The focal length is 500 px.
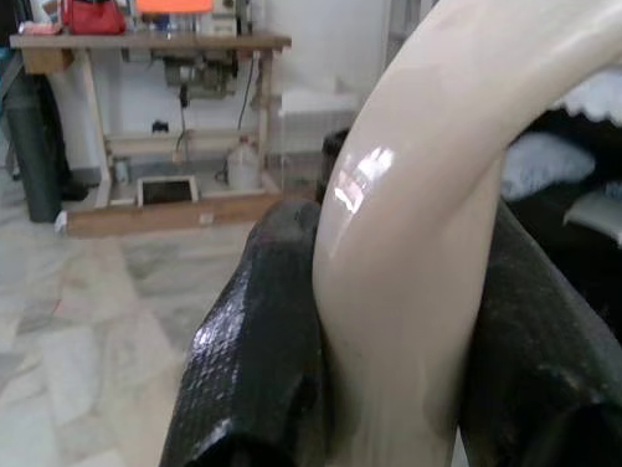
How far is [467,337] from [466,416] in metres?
0.014

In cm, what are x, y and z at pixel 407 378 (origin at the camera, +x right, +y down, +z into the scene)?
(1.2, 1.8, 6.5)

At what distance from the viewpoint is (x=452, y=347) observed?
6.4 centimetres

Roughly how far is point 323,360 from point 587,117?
4.039 feet

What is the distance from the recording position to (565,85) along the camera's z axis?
0.200ft

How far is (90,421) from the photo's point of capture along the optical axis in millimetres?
1089

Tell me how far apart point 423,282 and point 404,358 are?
1.2 cm

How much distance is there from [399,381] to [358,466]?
1.8 cm

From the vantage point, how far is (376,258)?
5.9cm

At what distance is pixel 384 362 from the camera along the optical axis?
64 mm

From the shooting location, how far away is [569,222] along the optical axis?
40.97 inches

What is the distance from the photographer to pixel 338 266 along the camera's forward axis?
61 mm

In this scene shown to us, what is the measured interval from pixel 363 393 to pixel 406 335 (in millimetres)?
10

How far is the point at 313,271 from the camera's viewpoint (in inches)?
2.61

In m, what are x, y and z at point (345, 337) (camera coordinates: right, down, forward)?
(0.004, 0.013, 0.064)

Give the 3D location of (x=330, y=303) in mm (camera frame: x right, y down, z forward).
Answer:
(3, 9, 62)

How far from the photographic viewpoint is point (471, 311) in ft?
0.206
